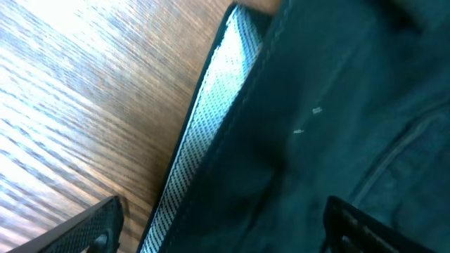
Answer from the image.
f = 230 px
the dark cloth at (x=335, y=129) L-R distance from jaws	5.8 centimeters right.
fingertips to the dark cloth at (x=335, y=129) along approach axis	3.6 centimeters.
